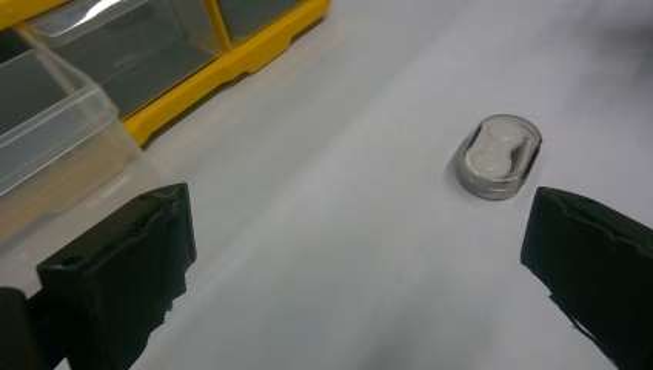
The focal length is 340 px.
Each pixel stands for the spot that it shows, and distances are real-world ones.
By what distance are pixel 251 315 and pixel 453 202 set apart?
0.14 meters

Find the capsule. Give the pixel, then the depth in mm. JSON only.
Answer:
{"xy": [498, 156], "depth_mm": 208}

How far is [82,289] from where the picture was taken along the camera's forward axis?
0.06 metres

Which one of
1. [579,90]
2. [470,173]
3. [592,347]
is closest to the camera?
[592,347]

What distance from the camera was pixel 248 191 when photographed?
0.23m

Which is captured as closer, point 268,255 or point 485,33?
point 268,255

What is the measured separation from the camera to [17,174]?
0.14 m

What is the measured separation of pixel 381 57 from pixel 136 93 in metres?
0.21

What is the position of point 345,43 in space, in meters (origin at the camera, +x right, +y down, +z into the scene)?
(0.019, -0.141, 0.333)

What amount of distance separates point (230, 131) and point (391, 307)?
183 mm

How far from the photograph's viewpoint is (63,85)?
0.20m

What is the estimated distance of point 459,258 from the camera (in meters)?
0.19

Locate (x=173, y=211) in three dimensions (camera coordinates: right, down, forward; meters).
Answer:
(-0.035, 0.006, 0.076)

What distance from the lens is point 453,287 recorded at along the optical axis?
7.11 inches

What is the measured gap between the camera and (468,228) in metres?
0.20

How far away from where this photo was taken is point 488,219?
0.20 m

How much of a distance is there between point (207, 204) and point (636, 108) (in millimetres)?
318

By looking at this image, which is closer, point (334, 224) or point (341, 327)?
point (341, 327)
